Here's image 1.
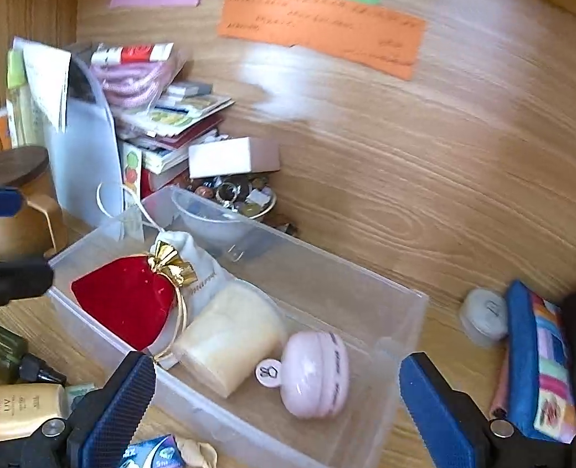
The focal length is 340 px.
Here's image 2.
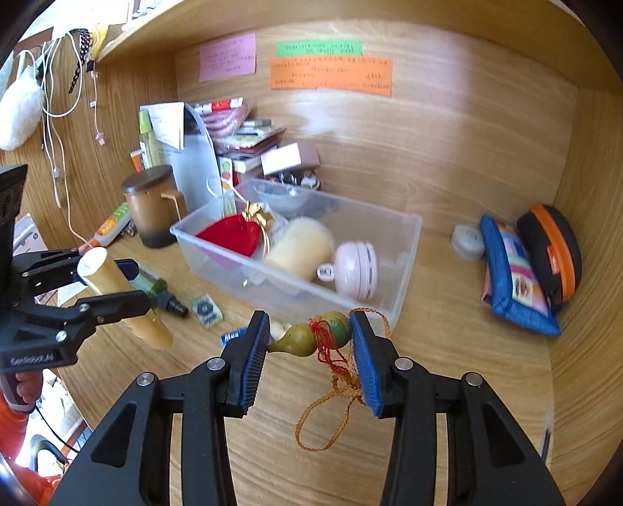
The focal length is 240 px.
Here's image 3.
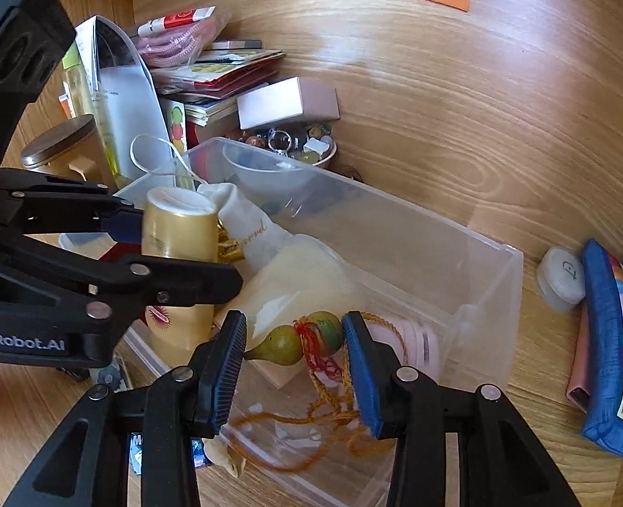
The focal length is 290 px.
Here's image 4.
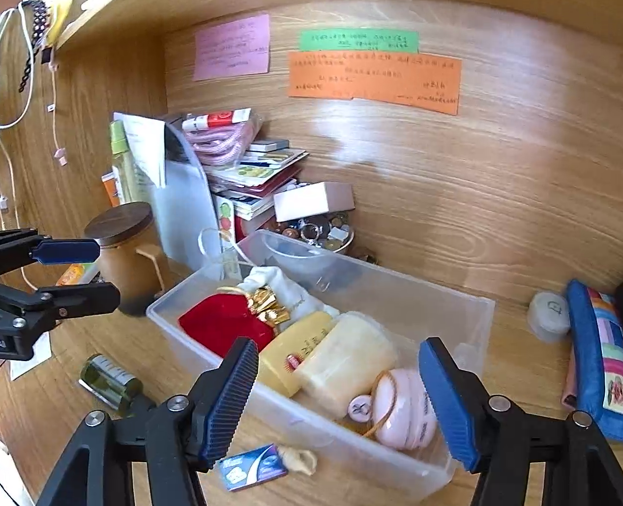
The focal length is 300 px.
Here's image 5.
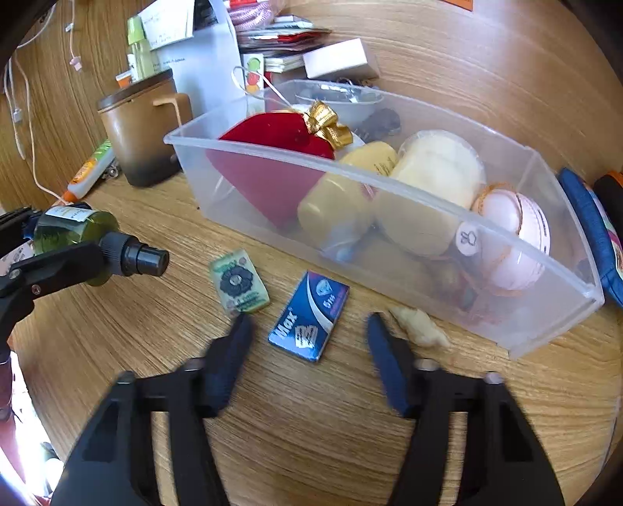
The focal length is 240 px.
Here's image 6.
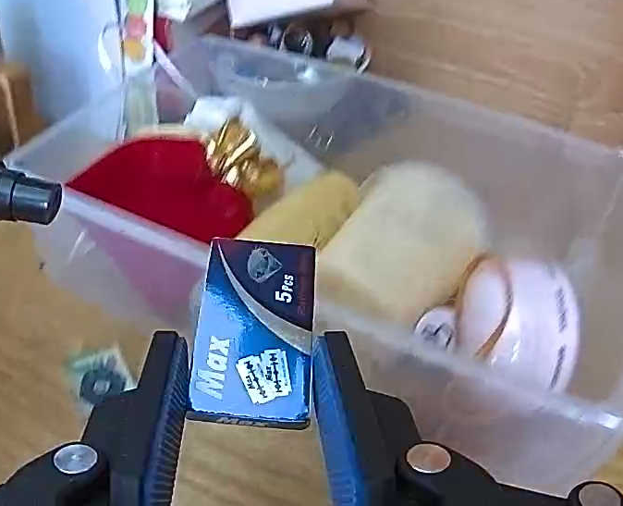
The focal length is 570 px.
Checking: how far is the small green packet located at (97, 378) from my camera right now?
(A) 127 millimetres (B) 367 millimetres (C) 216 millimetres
C

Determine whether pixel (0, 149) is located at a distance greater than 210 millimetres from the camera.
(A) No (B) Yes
B

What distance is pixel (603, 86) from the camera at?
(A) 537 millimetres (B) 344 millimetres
B

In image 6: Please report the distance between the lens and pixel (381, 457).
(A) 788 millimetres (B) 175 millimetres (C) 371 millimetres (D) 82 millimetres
D

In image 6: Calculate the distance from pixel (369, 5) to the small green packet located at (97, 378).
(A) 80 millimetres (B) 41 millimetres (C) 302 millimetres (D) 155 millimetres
C

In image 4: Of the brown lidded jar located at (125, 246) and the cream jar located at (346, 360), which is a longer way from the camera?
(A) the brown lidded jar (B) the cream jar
A

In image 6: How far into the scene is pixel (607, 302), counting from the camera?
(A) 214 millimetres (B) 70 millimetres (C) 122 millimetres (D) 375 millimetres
A

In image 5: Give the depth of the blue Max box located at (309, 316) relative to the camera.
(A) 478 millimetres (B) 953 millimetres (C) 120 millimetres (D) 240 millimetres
C

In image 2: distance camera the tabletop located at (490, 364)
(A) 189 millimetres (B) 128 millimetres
A

